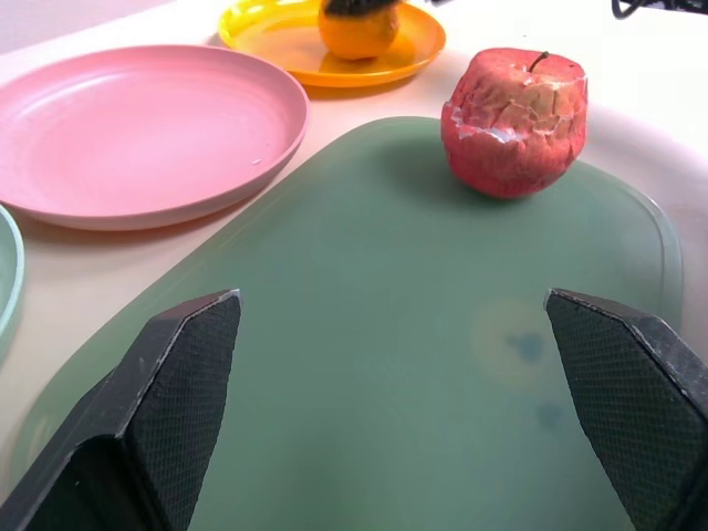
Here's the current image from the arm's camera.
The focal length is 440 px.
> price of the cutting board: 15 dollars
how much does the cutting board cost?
15 dollars
> nearer the camera? the point at x=66, y=227 or the point at x=351, y=138
the point at x=66, y=227
> Need depth of the apple near x=513, y=120 from the camera.
21.2 cm
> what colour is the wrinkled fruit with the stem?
red
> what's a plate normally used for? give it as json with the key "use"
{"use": "serving or holding food"}
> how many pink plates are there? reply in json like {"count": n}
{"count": 1}
